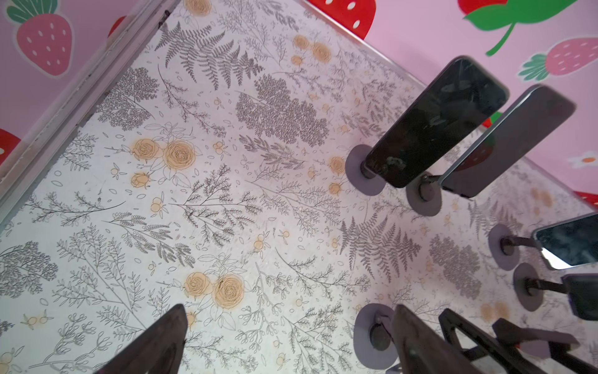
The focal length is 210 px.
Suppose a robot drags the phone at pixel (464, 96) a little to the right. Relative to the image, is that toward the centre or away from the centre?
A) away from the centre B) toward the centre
A)

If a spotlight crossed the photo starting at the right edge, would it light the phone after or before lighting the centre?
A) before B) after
A)

